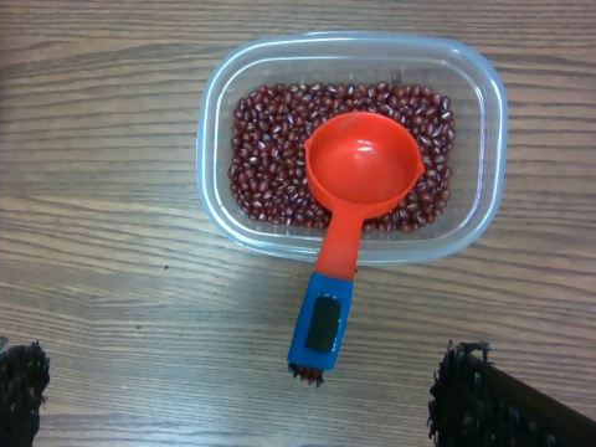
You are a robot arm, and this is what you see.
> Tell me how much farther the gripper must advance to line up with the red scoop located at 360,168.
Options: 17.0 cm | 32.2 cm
17.0 cm
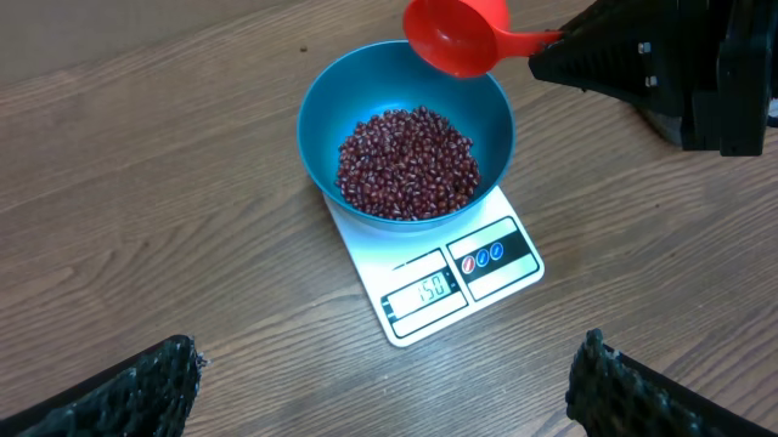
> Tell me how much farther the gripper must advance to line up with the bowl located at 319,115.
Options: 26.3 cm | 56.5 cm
26.3 cm
